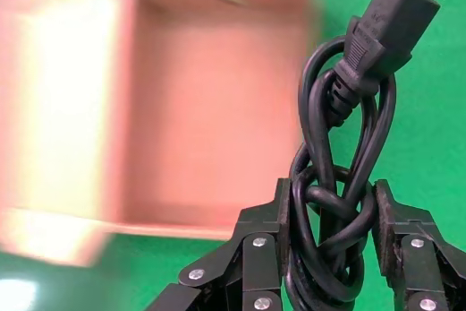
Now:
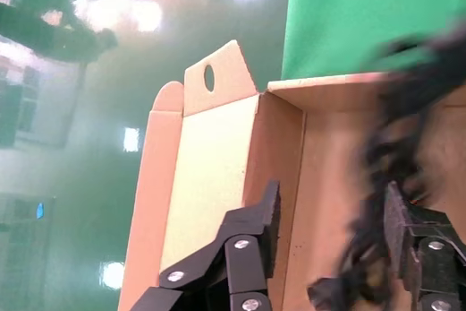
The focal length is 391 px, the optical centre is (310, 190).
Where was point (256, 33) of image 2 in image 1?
out of view
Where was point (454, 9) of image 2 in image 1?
out of view
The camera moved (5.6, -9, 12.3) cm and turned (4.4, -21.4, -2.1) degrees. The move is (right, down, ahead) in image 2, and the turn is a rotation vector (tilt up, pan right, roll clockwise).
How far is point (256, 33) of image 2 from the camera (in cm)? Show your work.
Match in image 1: out of view, so can't triangulate
Estimated depth ≈ 36.9 cm
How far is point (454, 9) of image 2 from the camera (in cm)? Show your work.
Match in image 1: out of view, so can't triangulate
Estimated depth ≈ 26.9 cm
